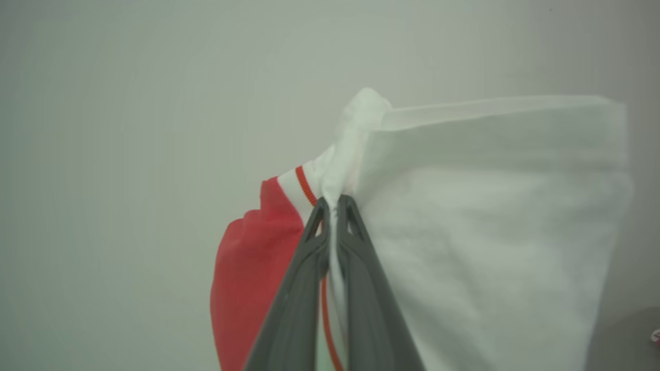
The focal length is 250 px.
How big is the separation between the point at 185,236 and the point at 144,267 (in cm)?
6.1

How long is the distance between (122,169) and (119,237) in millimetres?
79

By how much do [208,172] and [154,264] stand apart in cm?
12.7

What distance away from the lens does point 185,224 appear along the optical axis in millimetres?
291

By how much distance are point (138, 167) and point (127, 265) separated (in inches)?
4.61

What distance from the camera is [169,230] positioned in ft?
0.948

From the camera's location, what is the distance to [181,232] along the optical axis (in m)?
0.290

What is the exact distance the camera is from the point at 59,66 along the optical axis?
0.266 metres

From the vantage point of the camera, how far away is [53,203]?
0.268 metres

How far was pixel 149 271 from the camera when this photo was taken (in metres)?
0.287

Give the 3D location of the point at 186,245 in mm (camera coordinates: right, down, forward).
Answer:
(-171, 58, 292)

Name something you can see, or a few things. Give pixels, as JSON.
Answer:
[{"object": "garment", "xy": [490, 232]}]

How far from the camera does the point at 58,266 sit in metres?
0.269

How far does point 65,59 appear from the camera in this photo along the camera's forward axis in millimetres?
262

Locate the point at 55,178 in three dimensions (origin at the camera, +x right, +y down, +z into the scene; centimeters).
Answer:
(-31.6, -2.1, 26.8)
